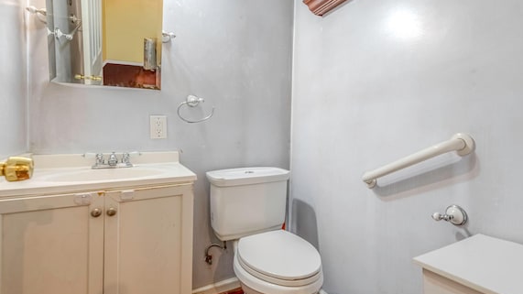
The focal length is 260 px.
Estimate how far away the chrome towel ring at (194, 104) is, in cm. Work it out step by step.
Edges: (176, 109), (214, 109)
Actual size ≈ 22.6 cm
Size in pixels = 214 - 176 = 38 px
Distance from the camera = focal length · actual size / size in pixels = 260 · 22.6 / 38 = 154.6 cm
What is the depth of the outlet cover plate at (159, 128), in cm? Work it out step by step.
Edges: (158, 115), (158, 139)
Actual size ≈ 13.5 cm
Size in pixels = 139 - 115 = 24 px
Distance from the camera = focal length · actual size / size in pixels = 260 · 13.5 / 24 = 146.2 cm
